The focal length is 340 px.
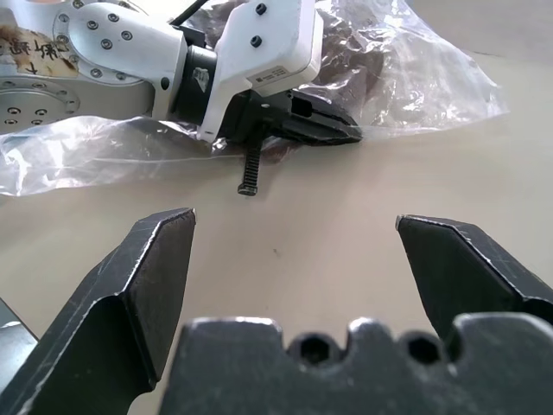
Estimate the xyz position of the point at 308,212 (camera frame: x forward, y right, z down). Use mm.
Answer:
(215, 23, 3)

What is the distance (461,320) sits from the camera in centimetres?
5.5

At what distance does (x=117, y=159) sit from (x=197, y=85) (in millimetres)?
104

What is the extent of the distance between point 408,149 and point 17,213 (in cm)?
28.0

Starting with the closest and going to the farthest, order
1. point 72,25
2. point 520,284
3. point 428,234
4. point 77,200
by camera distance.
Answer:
point 520,284 → point 428,234 → point 72,25 → point 77,200

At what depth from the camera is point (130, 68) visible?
0.597 feet

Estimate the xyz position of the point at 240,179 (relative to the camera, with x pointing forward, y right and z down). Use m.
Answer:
(0.239, -0.022, -0.019)

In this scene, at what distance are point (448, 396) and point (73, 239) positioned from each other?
0.238 metres

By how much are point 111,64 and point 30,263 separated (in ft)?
0.451

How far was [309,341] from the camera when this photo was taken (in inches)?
2.17

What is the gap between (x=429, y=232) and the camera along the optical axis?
3.39 inches

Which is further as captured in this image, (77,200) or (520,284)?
(77,200)

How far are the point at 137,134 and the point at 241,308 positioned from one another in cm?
16.6

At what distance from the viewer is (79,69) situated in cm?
17.4

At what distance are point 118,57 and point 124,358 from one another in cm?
16.6

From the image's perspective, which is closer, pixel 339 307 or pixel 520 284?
pixel 520 284

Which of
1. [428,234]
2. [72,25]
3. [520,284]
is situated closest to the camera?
[520,284]

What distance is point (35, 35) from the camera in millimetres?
164

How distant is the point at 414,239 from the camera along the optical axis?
0.095 metres

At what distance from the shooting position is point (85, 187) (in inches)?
9.84

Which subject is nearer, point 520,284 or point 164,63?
point 520,284

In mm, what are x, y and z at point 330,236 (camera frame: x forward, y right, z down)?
(202, 35, 17)

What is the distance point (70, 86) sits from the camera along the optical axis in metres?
0.176
